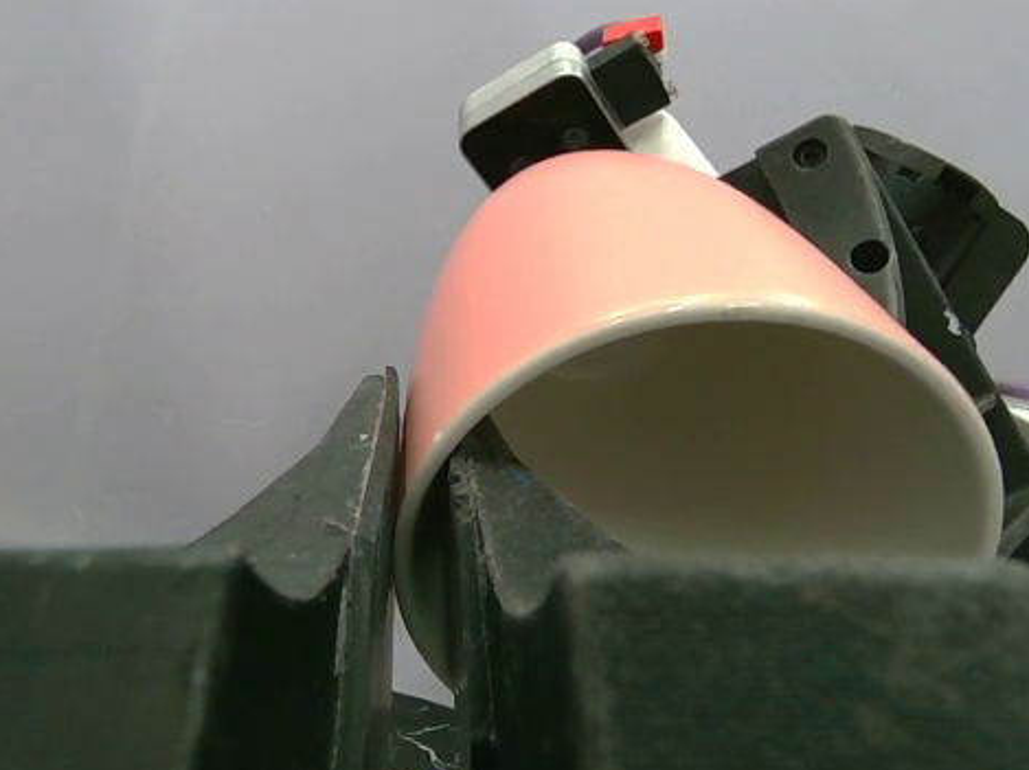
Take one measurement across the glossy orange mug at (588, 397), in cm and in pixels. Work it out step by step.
Real size ≈ 6.4 cm
Edges: (405, 440), (901, 326)
Apparent size = √((901 - 405)² + (440 - 326)²) = 509 px
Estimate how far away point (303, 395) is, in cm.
64.6
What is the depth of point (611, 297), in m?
0.11
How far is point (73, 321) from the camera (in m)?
0.67
